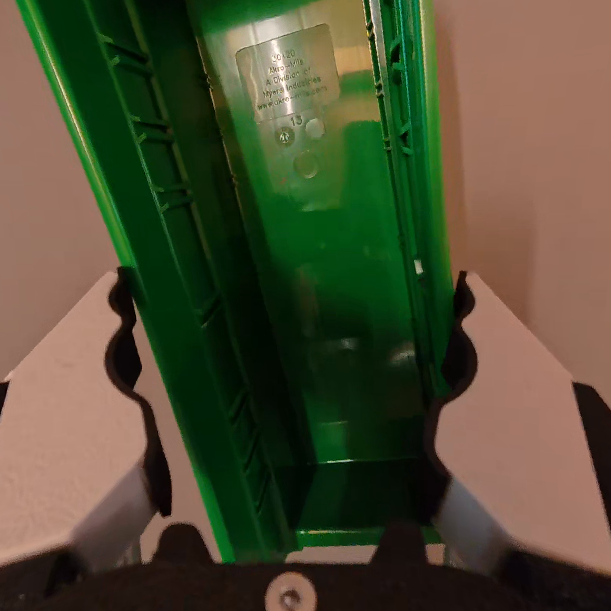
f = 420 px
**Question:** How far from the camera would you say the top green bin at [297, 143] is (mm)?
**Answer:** roughly 200 mm

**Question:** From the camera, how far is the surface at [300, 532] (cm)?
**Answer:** roughly 22 cm

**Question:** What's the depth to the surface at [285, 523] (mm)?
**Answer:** roughly 217 mm

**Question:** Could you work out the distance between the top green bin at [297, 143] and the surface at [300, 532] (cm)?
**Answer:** roughly 20 cm

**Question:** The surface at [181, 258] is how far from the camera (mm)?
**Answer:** roughly 158 mm

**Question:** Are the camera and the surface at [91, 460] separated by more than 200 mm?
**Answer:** no

